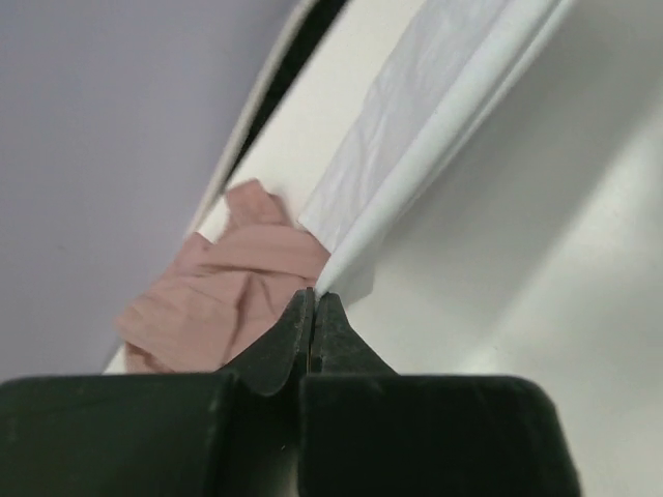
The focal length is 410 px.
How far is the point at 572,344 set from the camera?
310 millimetres

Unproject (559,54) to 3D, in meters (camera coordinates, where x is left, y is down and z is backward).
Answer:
(-0.201, -0.178, -0.357)

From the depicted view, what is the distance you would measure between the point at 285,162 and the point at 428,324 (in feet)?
0.85

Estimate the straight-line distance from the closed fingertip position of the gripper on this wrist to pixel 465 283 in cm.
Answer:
24.2

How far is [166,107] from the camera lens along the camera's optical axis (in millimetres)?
464

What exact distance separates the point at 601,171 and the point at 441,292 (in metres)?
0.16

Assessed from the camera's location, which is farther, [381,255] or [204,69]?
[204,69]

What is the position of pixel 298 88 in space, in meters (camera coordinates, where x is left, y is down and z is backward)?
(0.044, -0.207, -0.504)

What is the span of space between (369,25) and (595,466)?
480mm

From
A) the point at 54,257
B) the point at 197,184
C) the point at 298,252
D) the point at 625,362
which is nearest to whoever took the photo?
the point at 625,362

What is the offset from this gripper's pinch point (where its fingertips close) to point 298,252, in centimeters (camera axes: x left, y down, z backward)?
(2.9, -1.8, -24.6)

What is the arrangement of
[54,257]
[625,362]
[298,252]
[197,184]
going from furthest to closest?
[197,184], [54,257], [298,252], [625,362]

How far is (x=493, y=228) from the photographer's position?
0.36 meters

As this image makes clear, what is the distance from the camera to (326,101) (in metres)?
0.48

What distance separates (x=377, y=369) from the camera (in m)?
0.08

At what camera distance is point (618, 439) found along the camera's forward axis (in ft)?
0.94

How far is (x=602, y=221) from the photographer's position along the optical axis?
316 millimetres

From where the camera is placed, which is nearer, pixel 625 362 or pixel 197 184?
pixel 625 362

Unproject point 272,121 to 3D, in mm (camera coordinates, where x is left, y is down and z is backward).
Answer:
(78, -169, -514)

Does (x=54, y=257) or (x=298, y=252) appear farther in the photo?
(x=54, y=257)

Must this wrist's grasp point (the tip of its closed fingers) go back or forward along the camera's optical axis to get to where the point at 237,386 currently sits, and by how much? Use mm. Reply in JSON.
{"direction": "back", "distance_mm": 109}

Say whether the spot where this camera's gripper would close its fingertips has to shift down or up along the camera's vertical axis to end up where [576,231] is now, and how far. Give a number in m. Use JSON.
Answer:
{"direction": "up", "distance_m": 0.035}

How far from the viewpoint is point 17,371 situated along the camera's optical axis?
0.49 meters

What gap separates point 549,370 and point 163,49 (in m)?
0.48

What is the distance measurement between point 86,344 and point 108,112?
0.31m

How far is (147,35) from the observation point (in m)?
0.41

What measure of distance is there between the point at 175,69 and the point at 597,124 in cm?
42.5
